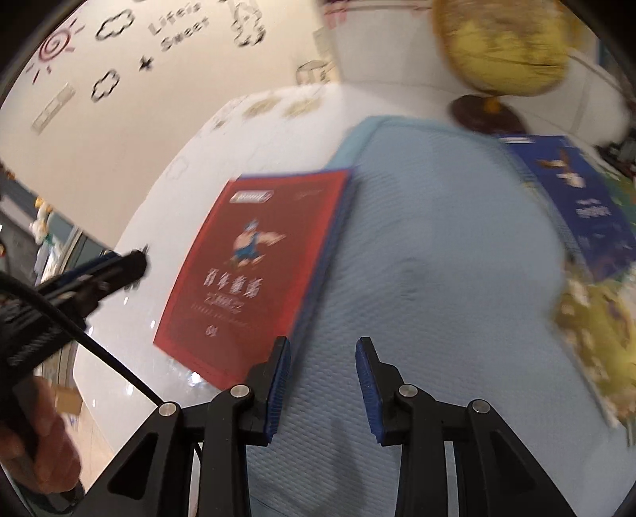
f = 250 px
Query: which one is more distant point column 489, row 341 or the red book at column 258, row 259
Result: the red book at column 258, row 259
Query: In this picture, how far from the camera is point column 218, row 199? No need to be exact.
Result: 27 centimetres
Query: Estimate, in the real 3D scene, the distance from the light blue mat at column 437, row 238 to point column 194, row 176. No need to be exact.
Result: 38 centimetres
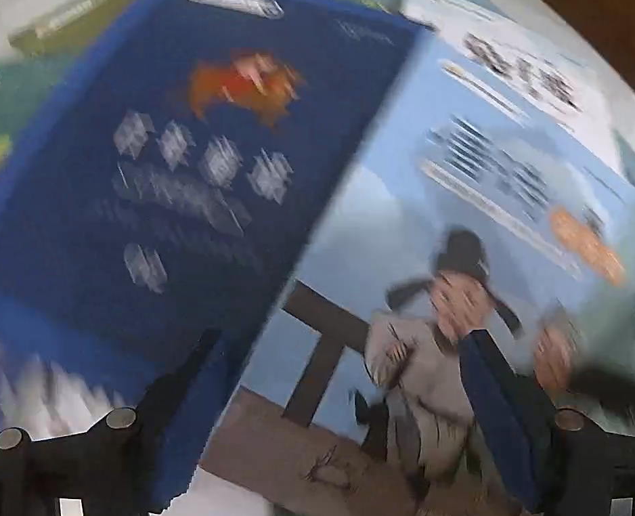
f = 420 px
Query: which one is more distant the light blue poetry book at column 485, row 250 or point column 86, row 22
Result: point column 86, row 22
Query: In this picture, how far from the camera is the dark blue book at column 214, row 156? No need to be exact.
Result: 15 centimetres
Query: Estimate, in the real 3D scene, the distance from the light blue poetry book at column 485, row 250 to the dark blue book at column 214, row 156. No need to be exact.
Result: 11 centimetres
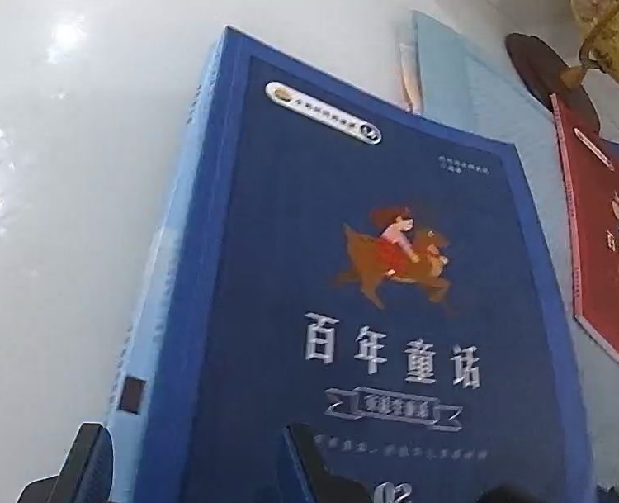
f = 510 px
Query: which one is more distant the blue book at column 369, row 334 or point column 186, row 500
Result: the blue book at column 369, row 334
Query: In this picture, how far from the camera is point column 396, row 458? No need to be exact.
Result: 14 centimetres
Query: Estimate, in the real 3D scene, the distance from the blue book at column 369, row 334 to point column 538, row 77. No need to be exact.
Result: 36 centimetres
